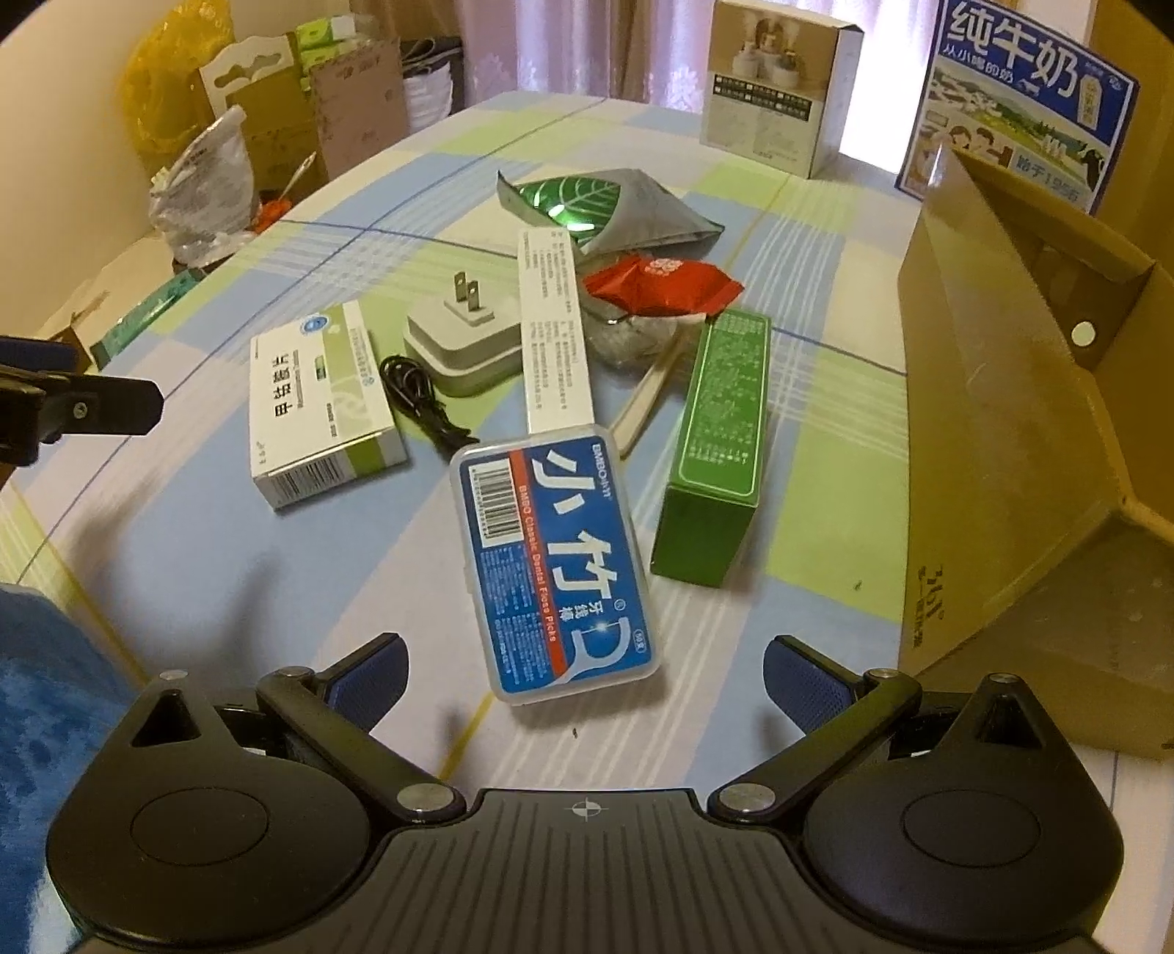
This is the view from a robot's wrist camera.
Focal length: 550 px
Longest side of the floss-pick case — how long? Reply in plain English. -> Roughly 0.083 m at its longest.
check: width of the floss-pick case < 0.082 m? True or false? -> True.
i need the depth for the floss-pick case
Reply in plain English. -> That's 0.168 m.
